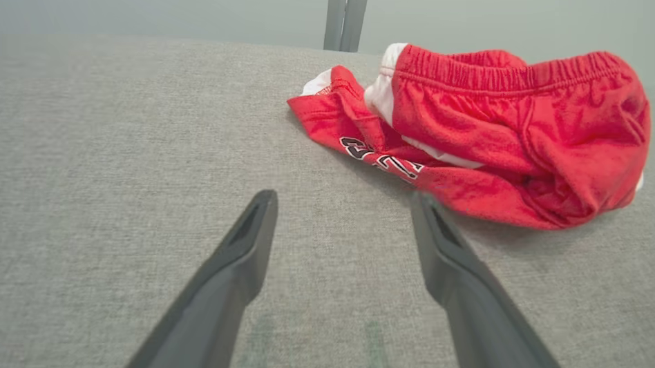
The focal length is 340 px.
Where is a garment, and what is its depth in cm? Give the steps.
Pixel: (499, 132)
Edge pixels: (305, 129), (648, 144)
Size in the image = sqrt((648 - 305)^2 + (144 - 129)^2) = 343 px
Real size: about 19.2 cm
Depth = focal length * real size / size in the image = 340 * 19.2 / 343 = 19.0 cm
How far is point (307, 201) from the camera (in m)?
0.189
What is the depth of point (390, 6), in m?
0.641
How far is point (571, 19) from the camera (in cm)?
70.3
